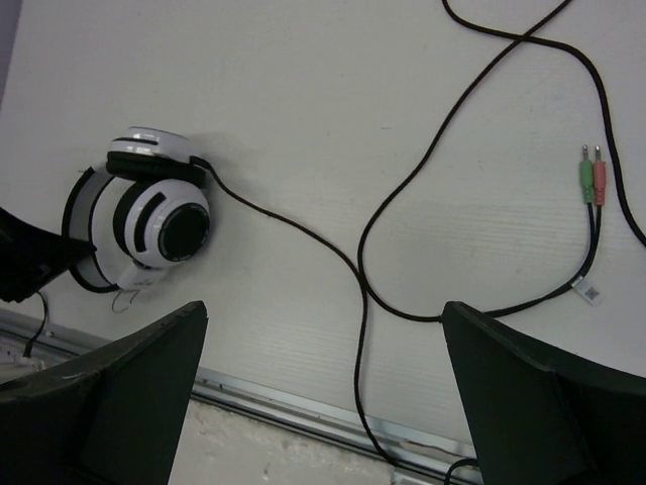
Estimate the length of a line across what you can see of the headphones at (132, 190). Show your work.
Physical size ≈ 16.8 cm
Edge pixels: (127, 130), (141, 289)
Apparent size = √((141 - 127)² + (289 - 130)²) = 160 px
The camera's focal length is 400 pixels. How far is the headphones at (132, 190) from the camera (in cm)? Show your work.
Distance from the camera = focal length · physical size / apparent size = 400 · 16.8 / 160 = 42.0 cm
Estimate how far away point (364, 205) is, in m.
0.39
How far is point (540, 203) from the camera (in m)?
0.32
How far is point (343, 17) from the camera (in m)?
0.42
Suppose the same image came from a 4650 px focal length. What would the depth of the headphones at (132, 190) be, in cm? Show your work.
Distance from the camera = focal length · physical size / apparent size = 4650 · 16.8 / 160 = 488.2 cm
